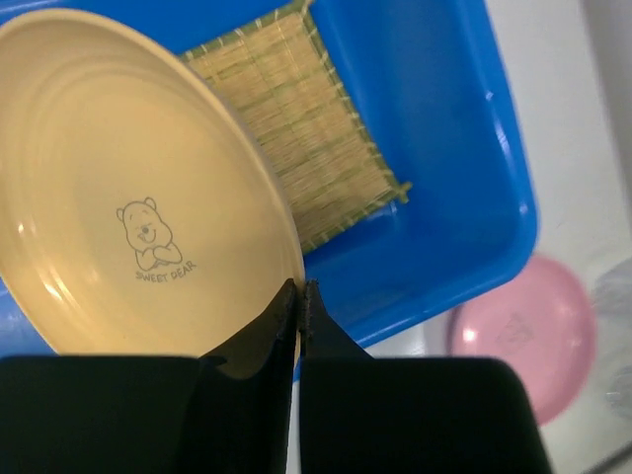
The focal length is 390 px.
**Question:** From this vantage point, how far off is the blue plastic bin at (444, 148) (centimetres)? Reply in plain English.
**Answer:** The depth of the blue plastic bin at (444, 148) is 33 centimetres.

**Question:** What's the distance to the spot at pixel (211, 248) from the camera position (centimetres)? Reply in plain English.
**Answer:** Looking through the camera, the spot at pixel (211, 248) is about 16 centimetres away.

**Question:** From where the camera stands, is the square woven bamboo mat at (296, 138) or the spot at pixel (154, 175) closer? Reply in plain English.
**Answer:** Weighing the square woven bamboo mat at (296, 138) against the spot at pixel (154, 175) for camera distance, the nearer is the spot at pixel (154, 175).

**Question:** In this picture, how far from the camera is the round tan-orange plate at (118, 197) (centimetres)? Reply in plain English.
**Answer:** The round tan-orange plate at (118, 197) is at a depth of 16 centimetres.

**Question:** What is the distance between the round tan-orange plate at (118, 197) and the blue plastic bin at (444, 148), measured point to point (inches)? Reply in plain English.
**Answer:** The distance from the round tan-orange plate at (118, 197) to the blue plastic bin at (444, 148) is 10 inches.

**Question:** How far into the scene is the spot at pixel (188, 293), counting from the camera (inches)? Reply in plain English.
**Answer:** Relative to the camera, the spot at pixel (188, 293) sits at a depth of 7 inches.

